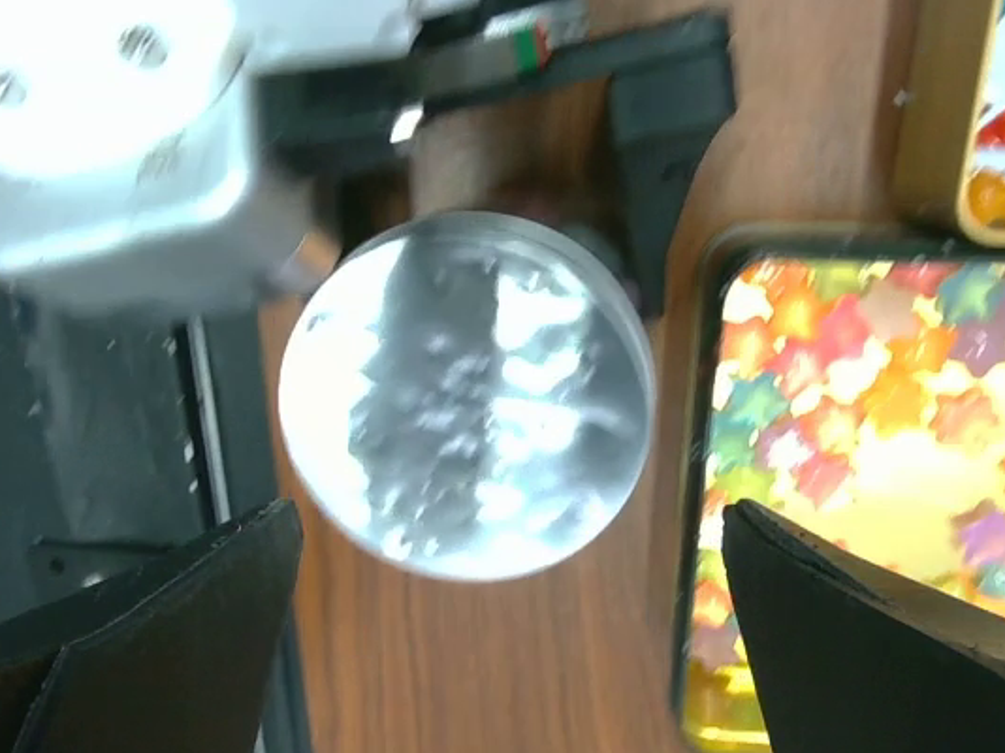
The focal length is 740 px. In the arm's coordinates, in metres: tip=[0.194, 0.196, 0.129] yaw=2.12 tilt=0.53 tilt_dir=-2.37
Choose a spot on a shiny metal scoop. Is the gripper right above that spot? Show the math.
Shiny metal scoop: at (467, 368)
Going straight down, the gripper lands at: (520, 471)
Gap right in the picture ≈ -0.011 m
Gap up in the picture ≈ 0.024 m
Picture right, in the arm's axes = (cos(yaw), sin(yaw)) = (cos(2.12), sin(2.12)) = (-0.522, 0.853)
Picture up, in the arm's axes = (-sin(yaw), cos(yaw)) = (-0.853, -0.522)
Move = gap right · picture right + gap up · picture up = -0.011 · (-0.522, 0.853) + 0.024 · (-0.853, -0.522) = (-0.015, -0.022) m
Goal = tip + move = (0.194, 0.196) + (-0.015, -0.022) = (0.179, 0.174) m
Length of the move = √((-0.015)² + (-0.022)²) = 0.027 m
Lined up (within 0.02 m)? 0.027 ≥ 0.02, so no
